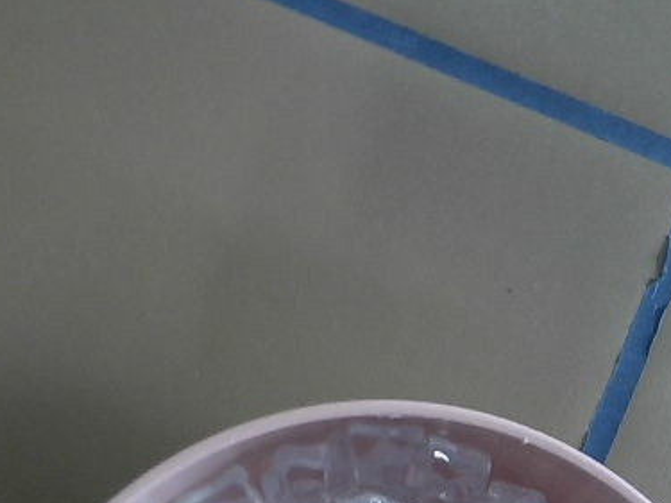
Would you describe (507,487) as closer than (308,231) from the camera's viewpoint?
Yes

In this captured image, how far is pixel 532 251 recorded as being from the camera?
0.989 ft

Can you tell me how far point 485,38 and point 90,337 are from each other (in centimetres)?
18.0

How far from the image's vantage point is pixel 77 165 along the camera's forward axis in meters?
0.303

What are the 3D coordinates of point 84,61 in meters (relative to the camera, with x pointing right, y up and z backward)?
(-0.090, 0.068, -0.306)

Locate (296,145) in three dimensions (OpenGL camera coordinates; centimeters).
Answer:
(-1.4, 3.8, -30.4)

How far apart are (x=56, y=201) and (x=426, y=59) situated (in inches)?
5.65

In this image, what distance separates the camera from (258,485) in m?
0.248

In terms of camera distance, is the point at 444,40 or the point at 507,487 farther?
the point at 444,40

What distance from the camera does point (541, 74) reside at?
306mm

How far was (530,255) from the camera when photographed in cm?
30.1

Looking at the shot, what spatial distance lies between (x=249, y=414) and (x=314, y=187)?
86 millimetres

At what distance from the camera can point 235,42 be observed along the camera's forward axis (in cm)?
30.6

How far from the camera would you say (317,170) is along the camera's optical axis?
303mm

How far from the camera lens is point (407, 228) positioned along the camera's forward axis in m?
0.302

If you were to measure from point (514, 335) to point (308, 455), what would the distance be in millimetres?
94

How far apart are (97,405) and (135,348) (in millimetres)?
25

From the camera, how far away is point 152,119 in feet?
0.998

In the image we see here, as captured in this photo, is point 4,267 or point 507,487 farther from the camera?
point 4,267

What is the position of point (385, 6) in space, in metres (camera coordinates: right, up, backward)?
(0.018, 0.089, -0.308)

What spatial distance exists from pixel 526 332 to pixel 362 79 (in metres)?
0.110
